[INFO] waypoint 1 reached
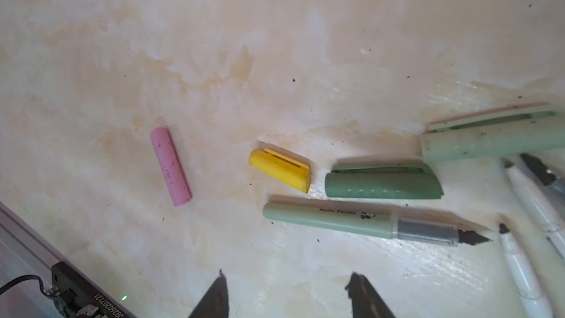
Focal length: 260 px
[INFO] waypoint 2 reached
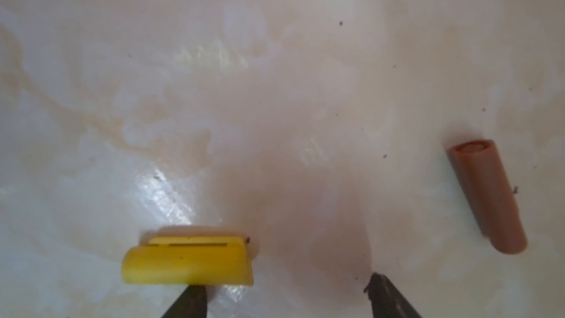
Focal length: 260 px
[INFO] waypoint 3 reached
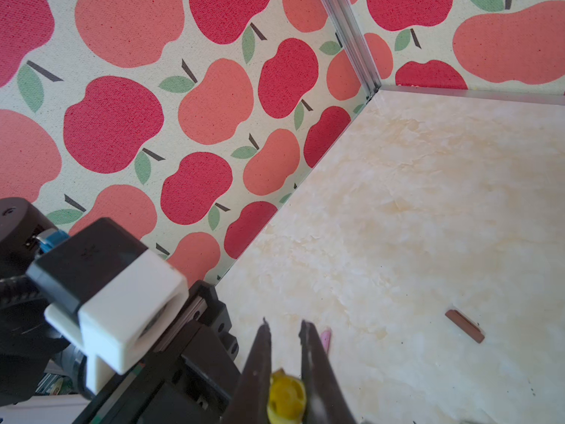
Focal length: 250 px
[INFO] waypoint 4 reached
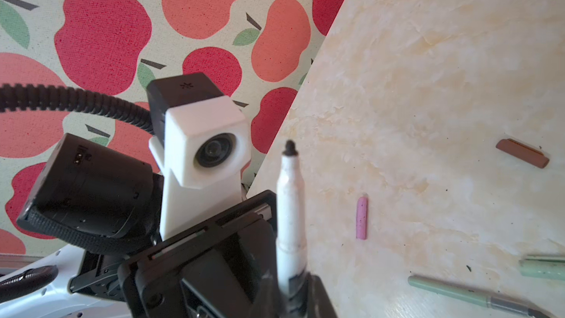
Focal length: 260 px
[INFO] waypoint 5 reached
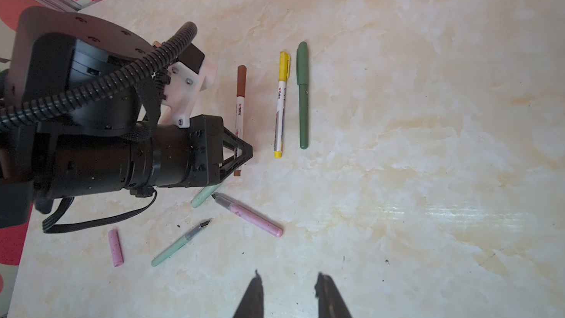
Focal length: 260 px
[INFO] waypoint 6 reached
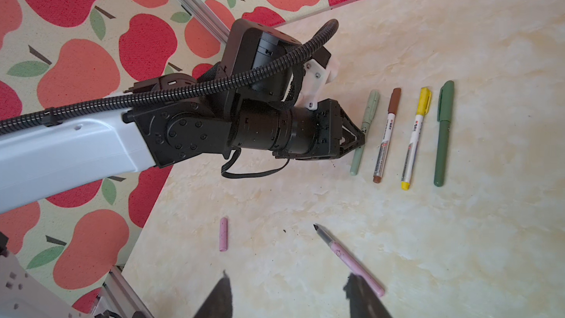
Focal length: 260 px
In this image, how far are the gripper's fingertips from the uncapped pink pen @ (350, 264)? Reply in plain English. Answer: About 26.5 centimeters from the uncapped pink pen @ (350, 264).
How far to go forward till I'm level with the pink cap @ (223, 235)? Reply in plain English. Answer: About 29.9 centimeters.
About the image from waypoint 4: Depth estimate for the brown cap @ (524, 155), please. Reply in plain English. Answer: About 26.2 centimeters from the camera.
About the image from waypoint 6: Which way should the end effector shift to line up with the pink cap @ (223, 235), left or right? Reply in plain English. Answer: I'm going with left.
